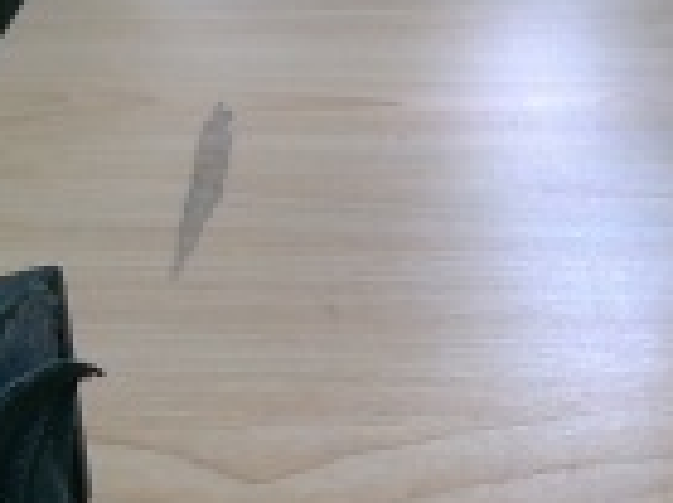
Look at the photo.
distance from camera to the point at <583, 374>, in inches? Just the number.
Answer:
8.4
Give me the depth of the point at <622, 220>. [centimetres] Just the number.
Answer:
26.7
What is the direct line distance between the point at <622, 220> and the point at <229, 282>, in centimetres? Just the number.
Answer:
10.1
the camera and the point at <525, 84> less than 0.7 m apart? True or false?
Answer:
true
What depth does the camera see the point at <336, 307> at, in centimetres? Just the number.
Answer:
23.4
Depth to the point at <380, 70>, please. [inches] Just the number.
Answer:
13.8
